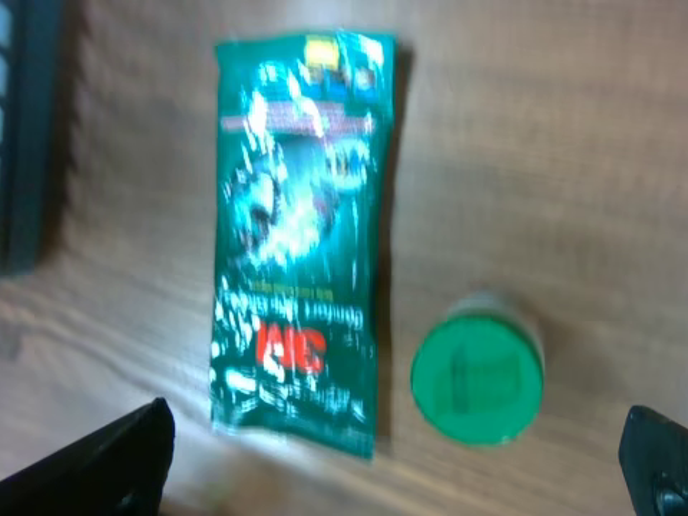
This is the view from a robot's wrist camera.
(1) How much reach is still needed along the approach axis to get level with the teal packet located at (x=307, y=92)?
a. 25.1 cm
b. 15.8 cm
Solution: a
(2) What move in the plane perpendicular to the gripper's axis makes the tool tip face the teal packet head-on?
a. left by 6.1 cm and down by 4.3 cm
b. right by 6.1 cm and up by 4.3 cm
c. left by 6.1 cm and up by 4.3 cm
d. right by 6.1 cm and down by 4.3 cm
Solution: c
